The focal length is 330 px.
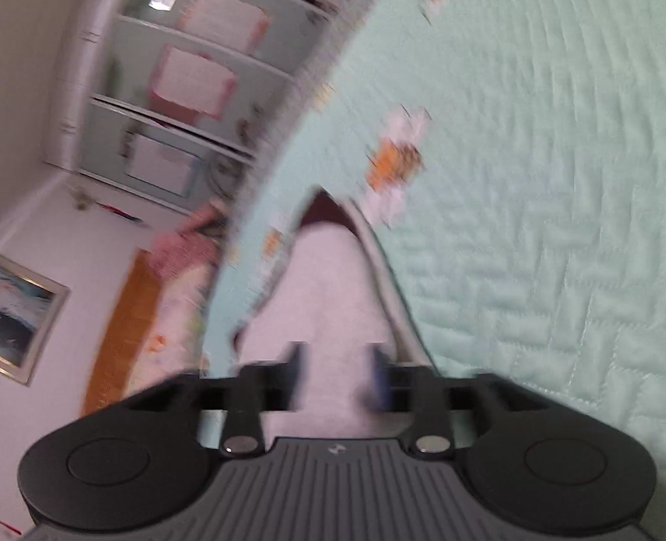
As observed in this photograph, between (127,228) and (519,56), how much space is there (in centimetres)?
267.6

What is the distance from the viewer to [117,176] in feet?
7.558

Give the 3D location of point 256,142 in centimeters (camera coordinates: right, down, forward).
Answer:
(-59.8, -98.8, 234.1)

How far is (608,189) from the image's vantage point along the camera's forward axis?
9.9 centimetres

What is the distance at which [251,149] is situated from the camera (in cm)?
237.6

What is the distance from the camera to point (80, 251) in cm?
178.7

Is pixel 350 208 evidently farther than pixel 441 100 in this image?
Yes

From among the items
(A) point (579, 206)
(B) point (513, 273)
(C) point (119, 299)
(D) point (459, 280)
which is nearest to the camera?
(A) point (579, 206)

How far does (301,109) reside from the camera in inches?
32.24

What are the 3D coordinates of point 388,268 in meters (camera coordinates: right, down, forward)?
(0.038, -0.002, 0.223)

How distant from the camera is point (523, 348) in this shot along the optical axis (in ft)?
0.391

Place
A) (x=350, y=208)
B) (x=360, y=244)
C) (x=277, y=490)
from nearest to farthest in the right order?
(x=277, y=490), (x=360, y=244), (x=350, y=208)

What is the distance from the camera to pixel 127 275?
1754mm

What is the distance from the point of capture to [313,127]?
2.032 feet

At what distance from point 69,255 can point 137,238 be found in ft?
1.921

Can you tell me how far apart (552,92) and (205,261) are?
1.499 metres

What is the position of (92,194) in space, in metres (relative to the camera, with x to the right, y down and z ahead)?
(-2.027, -0.640, 2.137)

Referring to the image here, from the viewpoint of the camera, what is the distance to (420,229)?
213 mm

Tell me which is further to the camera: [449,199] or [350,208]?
[350,208]

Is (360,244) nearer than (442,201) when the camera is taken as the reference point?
No

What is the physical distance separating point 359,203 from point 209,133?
2367mm

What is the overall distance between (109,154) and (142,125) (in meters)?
0.431

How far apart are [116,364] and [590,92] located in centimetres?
189.4
